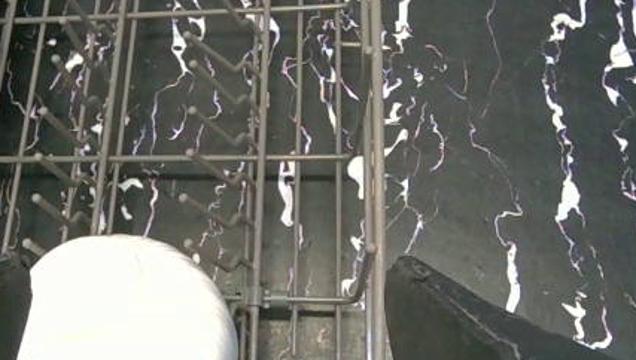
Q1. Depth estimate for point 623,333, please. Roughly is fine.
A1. 41 cm

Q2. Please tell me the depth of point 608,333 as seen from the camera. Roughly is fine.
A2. 41 cm

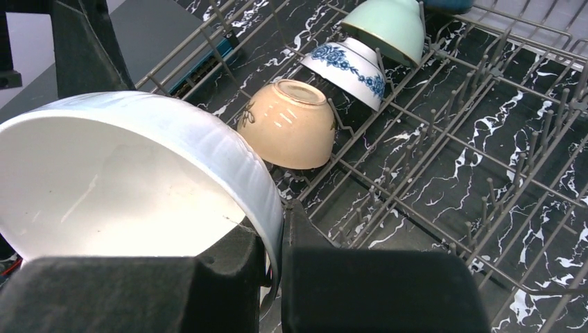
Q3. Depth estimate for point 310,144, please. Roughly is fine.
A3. 32 cm

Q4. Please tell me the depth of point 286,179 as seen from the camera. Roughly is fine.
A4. 44 cm

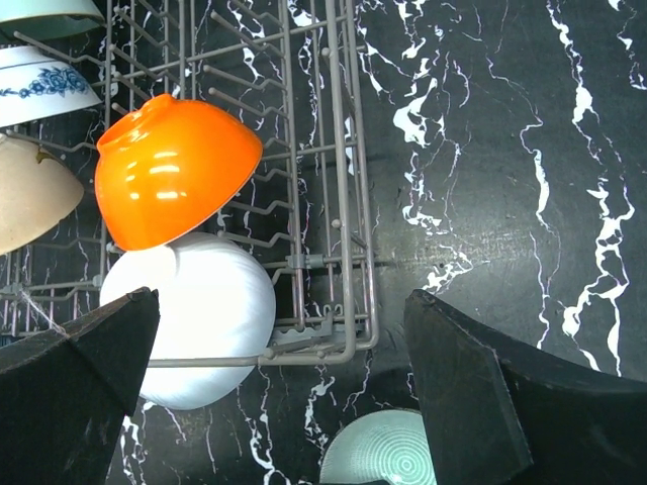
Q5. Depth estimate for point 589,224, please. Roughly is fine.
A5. 33 cm

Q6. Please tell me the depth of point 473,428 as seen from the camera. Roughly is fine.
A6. 9 cm

